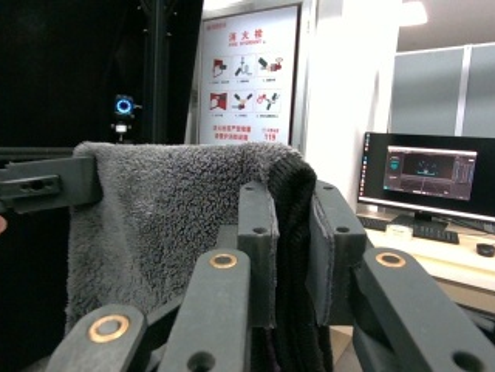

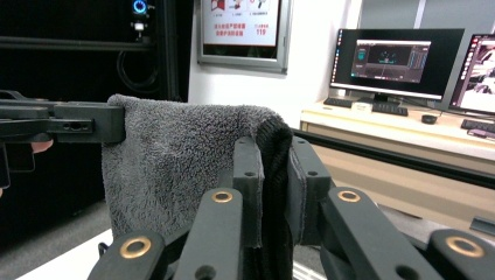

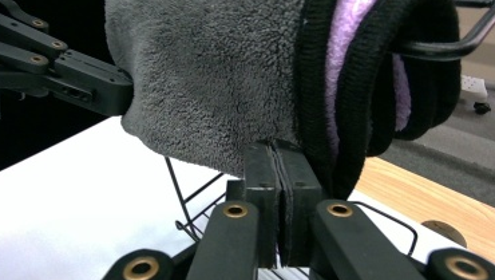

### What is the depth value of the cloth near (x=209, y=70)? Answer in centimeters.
13.3 cm.

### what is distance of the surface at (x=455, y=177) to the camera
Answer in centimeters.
115.8 cm.

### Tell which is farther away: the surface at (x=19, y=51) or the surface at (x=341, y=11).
The surface at (x=19, y=51).

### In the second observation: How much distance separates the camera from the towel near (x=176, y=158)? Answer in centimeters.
14.0 cm.

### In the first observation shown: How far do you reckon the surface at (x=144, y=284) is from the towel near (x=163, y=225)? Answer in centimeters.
2.9 cm.

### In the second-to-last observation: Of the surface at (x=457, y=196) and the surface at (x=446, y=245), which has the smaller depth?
The surface at (x=446, y=245).

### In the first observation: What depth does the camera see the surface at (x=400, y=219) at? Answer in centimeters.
162.3 cm.

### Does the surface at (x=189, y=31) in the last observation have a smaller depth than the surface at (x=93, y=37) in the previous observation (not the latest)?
Yes.

